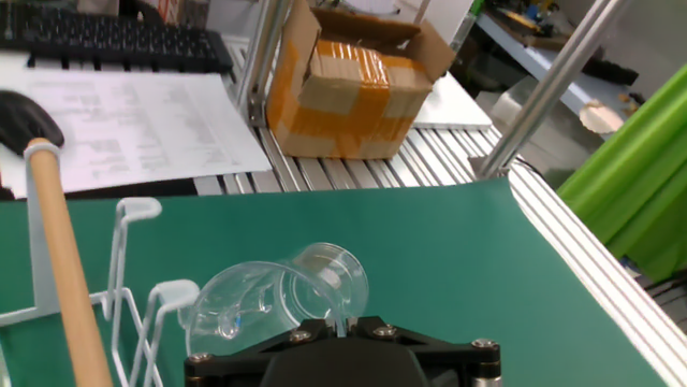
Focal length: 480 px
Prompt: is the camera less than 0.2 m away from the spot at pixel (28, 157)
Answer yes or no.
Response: no

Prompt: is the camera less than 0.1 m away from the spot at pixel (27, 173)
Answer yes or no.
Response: no

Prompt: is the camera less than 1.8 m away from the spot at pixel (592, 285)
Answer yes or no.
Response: yes

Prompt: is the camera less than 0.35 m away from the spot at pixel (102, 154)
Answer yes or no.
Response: no

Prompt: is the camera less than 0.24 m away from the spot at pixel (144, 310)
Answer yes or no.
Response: no

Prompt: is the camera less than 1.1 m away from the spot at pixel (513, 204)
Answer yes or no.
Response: yes

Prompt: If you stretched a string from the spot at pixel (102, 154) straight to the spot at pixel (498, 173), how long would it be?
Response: about 0.623 m

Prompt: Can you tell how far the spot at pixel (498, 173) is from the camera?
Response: about 0.857 m

